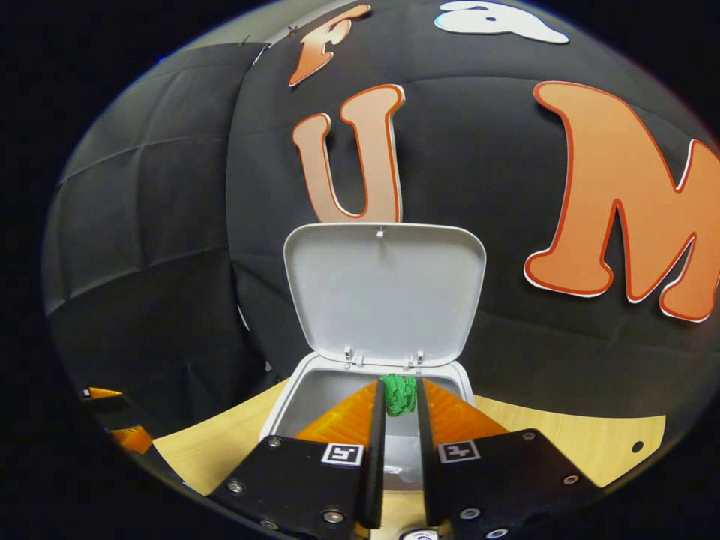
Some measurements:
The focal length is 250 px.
Question: need distance the spot at (339, 436) to the spot at (574, 247)
Measure in inches.
Answer: About 12.0 inches

Question: which is nearer, the spot at (447, 379) or the spot at (339, 436)
Answer: The spot at (339, 436)

Question: Along the camera's viewing axis, how much farther is the spot at (370, 187) than the spot at (361, 427) (inches)?
Answer: About 9.7 inches

Question: What distance is there between the spot at (447, 379) and the spot at (370, 187) (inches)?
Answer: About 12.1 inches

Question: Please tell me the depth of the spot at (574, 247) as seen from the camera. Measure in inches.
Answer: About 7.7 inches

Question: Work out how far the spot at (472, 245) is from the camera's viewpoint. Measure in inches.
Answer: About 7.3 inches

Question: Estimate how far from the lens the spot at (566, 205) is. Measure in inches.
Answer: About 7.3 inches

